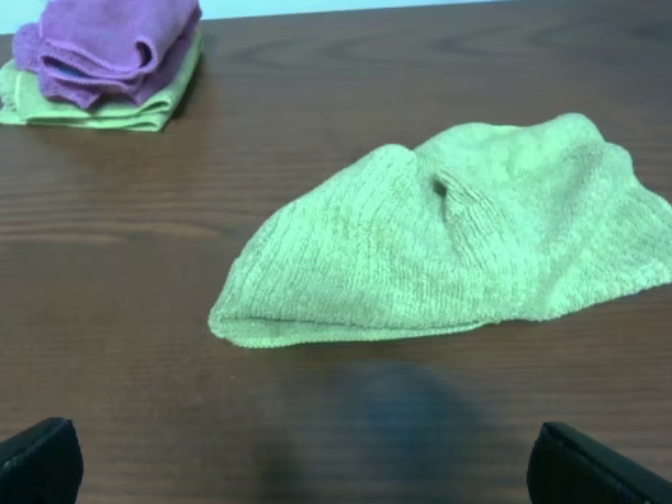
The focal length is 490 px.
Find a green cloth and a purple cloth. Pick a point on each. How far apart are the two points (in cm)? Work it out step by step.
Green cloth: at (497, 226), depth ≈ 27.0 cm
Purple cloth: at (117, 34), depth ≈ 36.3 cm
Offset in the image plane ≈ 28.7 cm
Depth offset = 36.3 - 27.0 = 9.3 cm
Total distance = √(offset in the image plane² + depth offset²) = √(28.7² + 9.3²) = 30.2 cm
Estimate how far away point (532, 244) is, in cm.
27.3
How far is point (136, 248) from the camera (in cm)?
31.1
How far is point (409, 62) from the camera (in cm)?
46.3
